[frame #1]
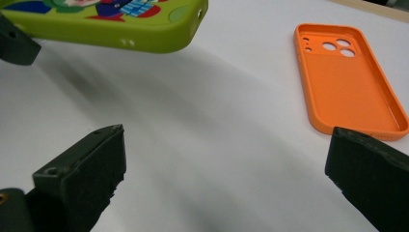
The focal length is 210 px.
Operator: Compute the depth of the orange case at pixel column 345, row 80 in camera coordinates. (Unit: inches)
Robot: In this image, the depth of the orange case at pixel column 345, row 80 is roughly 8.1 in.
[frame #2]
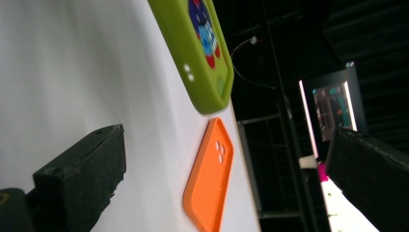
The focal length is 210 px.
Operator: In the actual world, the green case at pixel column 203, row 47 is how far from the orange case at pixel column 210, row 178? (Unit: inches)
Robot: Taking depth into account, the green case at pixel column 203, row 47 and the orange case at pixel column 210, row 178 are 8.0 in apart.
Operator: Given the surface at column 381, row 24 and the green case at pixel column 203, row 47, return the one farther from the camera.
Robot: Comparing the green case at pixel column 203, row 47 and the surface at column 381, row 24, the more distant object is the surface at column 381, row 24.
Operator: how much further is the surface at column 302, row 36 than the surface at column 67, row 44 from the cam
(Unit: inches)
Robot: Compared with the surface at column 67, row 44, the surface at column 302, row 36 is farther from the lens by 54.6 in.
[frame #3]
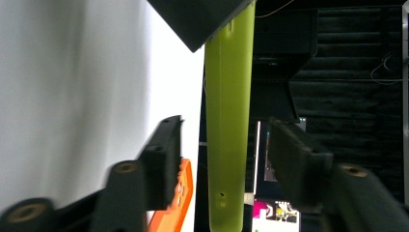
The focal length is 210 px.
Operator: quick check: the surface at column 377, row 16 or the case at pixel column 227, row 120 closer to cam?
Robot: Of the surface at column 377, row 16 and the case at pixel column 227, row 120, the shallower in depth is the case at pixel column 227, row 120.
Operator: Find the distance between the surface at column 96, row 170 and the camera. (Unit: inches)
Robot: The range from the camera to the surface at column 96, row 170 is 5.2 in.
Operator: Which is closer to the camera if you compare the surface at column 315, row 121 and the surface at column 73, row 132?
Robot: Looking at the surface at column 315, row 121 and the surface at column 73, row 132, the camera sits closer to the surface at column 73, row 132.
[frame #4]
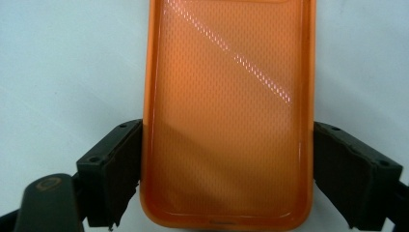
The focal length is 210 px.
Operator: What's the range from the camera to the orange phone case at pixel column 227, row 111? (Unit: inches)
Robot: The distance between the lens and the orange phone case at pixel column 227, row 111 is 3.5 in.
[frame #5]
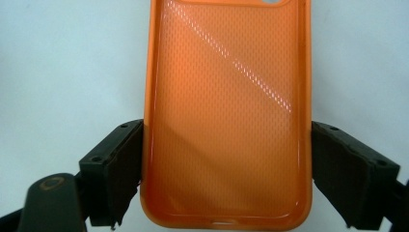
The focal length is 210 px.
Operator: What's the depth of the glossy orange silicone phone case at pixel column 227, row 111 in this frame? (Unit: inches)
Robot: The photo places the glossy orange silicone phone case at pixel column 227, row 111 at a depth of 3.5 in.
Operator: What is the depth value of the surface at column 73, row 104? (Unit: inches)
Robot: The camera's distance to the surface at column 73, row 104 comes out to 5.6 in.
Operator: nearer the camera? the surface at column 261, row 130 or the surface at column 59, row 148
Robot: Measured from the camera, the closer of the surface at column 261, row 130 and the surface at column 59, row 148 is the surface at column 261, row 130.
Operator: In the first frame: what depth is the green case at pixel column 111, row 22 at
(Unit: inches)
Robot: The estimated depth of the green case at pixel column 111, row 22 from the camera is 4.2 in.
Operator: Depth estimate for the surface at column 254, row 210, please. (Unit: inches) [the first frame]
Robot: The estimated depth of the surface at column 254, row 210 from the camera is 5.4 in.
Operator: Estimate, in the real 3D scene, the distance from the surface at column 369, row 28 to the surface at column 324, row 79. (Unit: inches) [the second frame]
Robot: As the crow flies, the surface at column 369, row 28 to the surface at column 324, row 79 is 25.7 in.
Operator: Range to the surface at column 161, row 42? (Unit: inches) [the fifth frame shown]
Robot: From where the picture was taken, the surface at column 161, row 42 is about 3.7 in away.
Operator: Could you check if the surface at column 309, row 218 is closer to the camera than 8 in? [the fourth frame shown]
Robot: Yes
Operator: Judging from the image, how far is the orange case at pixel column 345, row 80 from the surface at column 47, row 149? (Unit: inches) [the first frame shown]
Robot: The estimated distance from the surface at column 47, row 149 to the orange case at pixel column 345, row 80 is 10.9 in.
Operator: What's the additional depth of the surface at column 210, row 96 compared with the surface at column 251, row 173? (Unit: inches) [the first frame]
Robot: Taking the surface at column 251, row 173 as the reference, the surface at column 210, row 96 is farther away by 1.9 in.
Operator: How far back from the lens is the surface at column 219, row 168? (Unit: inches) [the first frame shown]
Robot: The z-distance from the camera to the surface at column 219, row 168 is 6.1 in.
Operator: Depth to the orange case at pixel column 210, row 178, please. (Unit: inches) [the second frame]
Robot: Seen from the camera, the orange case at pixel column 210, row 178 lies at a depth of 10.6 in.
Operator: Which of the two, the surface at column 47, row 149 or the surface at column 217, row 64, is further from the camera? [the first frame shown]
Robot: Between the surface at column 47, row 149 and the surface at column 217, row 64, the one lying at greater depth is the surface at column 217, row 64.
